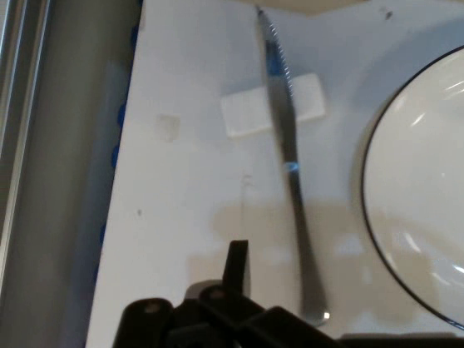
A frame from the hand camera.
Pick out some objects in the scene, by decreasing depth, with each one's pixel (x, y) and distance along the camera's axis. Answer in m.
1. white rectangular block: [246, 112]; 0.357 m
2. silver table knife: [314, 310]; 0.356 m

